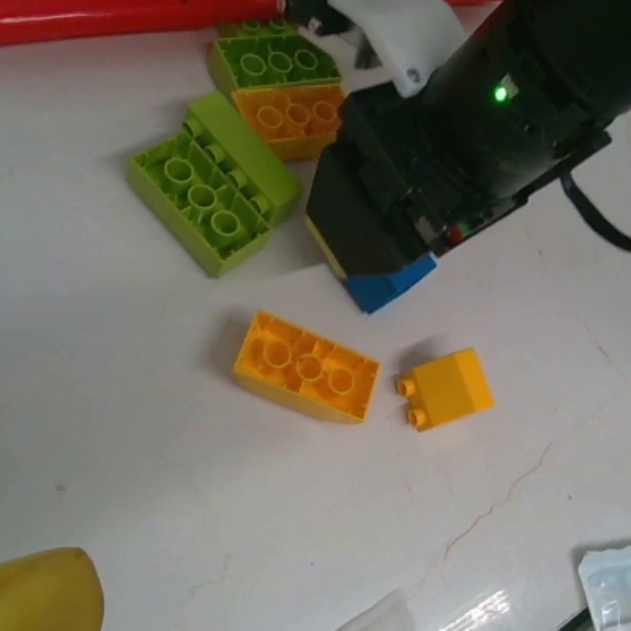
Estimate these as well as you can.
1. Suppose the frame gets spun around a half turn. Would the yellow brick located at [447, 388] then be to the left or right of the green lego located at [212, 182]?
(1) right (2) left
2
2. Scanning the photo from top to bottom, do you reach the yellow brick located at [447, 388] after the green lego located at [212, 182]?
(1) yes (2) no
1
